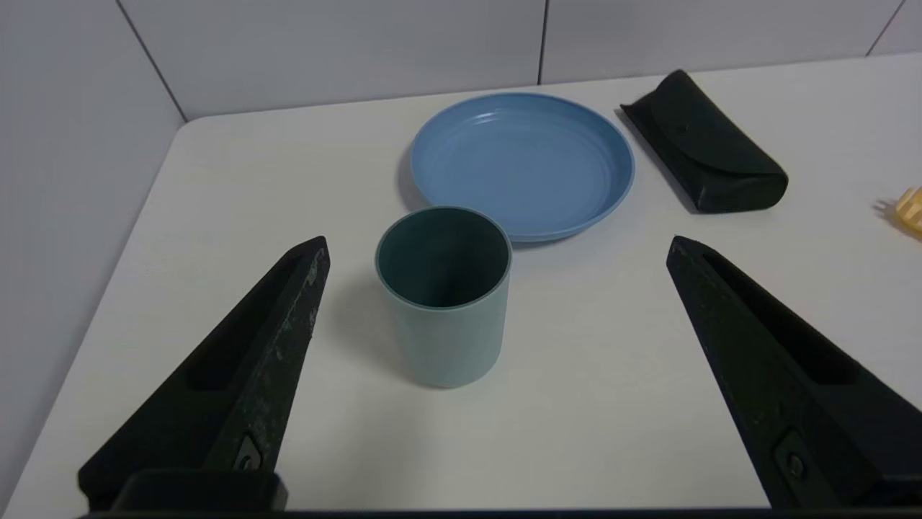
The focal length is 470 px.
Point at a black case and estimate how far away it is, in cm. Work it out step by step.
Pixel: (701, 161)
Edges: (672, 174), (737, 126)
Size in pixels = sqrt((737 - 672)**2 + (174 - 126)**2) = 81 px
Physical size ~ 7.0 cm
Depth = focal length * physical size / size in pixels = 470 * 7.0 / 81 = 40.6 cm
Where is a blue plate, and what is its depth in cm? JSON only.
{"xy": [523, 161], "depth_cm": 44.3}
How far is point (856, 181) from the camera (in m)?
0.414
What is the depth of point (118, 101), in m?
0.418
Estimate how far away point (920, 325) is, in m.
0.320
